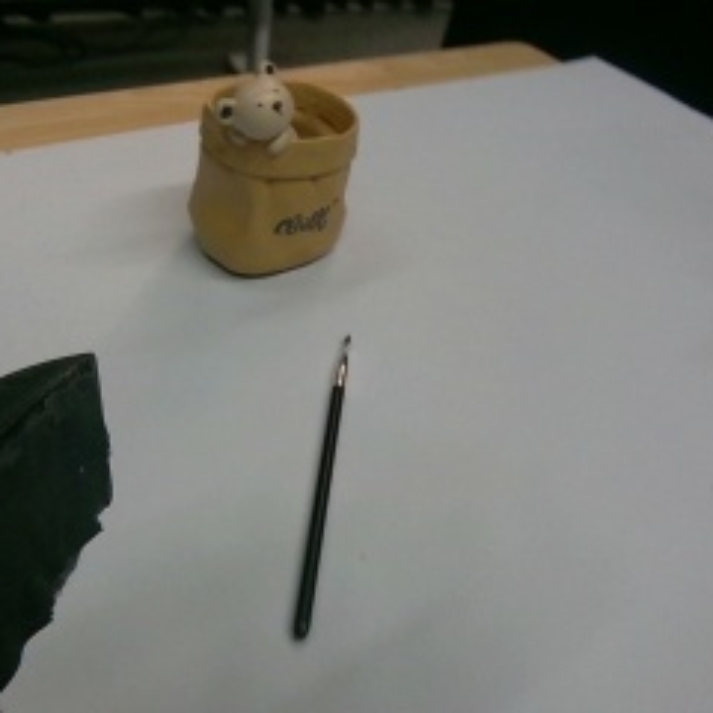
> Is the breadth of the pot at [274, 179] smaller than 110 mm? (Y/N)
Y
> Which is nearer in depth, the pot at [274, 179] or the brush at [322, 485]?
brush
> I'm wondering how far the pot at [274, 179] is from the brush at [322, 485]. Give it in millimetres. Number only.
148
